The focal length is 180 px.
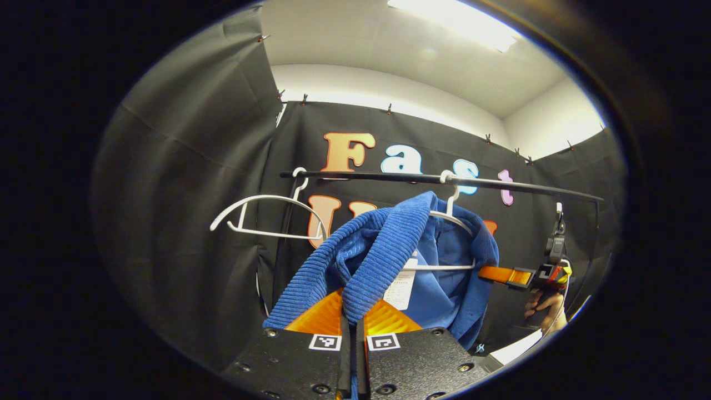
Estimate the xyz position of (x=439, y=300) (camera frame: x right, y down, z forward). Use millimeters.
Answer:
(130, 172, 212)

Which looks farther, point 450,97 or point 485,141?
point 450,97

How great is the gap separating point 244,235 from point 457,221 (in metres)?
0.851

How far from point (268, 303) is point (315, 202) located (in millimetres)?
737

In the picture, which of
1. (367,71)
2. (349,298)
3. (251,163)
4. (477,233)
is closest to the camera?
(349,298)

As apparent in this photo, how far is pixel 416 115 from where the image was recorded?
3.324 ft

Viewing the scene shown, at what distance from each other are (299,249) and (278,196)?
0.562 m

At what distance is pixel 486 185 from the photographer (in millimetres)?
260

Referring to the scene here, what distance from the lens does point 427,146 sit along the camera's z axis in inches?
35.76

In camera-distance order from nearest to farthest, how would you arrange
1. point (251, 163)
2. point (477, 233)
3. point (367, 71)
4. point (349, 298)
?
point (349, 298)
point (477, 233)
point (251, 163)
point (367, 71)

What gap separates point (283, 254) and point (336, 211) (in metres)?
0.435

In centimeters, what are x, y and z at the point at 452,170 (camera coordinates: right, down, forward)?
(53.6, -20.3, 85.5)

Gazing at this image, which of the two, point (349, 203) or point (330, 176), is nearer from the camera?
point (330, 176)

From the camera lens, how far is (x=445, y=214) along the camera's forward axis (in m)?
0.270

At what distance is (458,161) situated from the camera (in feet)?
2.843

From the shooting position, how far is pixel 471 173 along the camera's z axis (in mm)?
833

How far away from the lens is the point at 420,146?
907mm

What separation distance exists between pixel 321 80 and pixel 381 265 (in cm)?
225.9

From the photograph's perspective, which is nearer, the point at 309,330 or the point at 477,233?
the point at 309,330

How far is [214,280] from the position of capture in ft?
1.601

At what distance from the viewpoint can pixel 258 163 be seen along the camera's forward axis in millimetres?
804

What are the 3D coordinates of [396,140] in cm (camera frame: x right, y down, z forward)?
(23.2, -39.2, 91.5)

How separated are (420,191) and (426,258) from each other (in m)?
0.634
